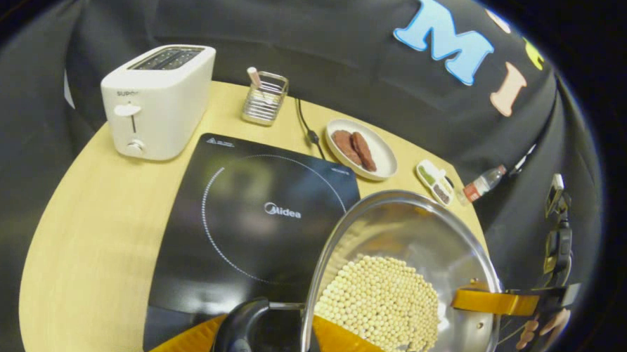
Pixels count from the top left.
**Question:** distance camera the spot at pixel (390, 225)
**Answer:** 23.5 centimetres.

**Question:** Looking at this photo, what's the depth of the spot at pixel (192, 74)?
**Answer:** 27.4 centimetres.

**Question:** Give me the range from the camera to the induction cooktop at (247, 226).
**Answer:** 26.2 centimetres.

**Question:** Camera distance of the desk at (99, 233)?
**Answer:** 20.0 centimetres.

**Question:** Say whether the spot at pixel (188, 67) sits closer to the lens than the spot at pixel (375, 146) does. (Y/N)
**Answer:** Y.

**Question:** From the viewpoint of this shot, is the spot at pixel (396, 249) under 40 centimetres away? (Y/N)
**Answer:** Y.

**Question:** How far off is the spot at pixel (219, 128) from whoever took this picture?
**Answer:** 43.8 centimetres.

